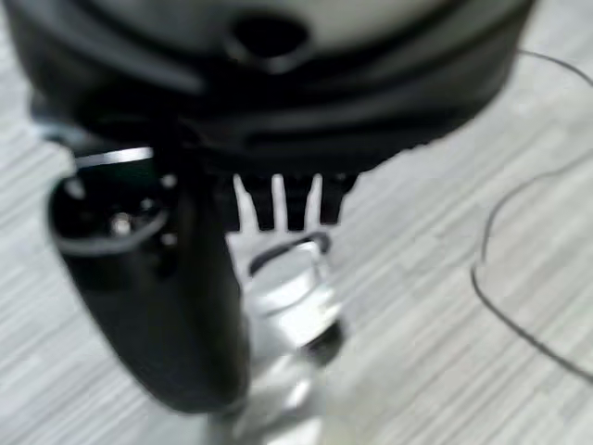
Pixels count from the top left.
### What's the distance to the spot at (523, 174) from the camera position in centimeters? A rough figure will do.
I'd estimate 68 centimeters.

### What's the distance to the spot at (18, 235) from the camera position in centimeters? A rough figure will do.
I'd estimate 64 centimeters.

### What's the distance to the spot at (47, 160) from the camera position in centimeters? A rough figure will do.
I'd estimate 68 centimeters.

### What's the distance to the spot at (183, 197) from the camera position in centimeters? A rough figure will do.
I'd estimate 6 centimeters.

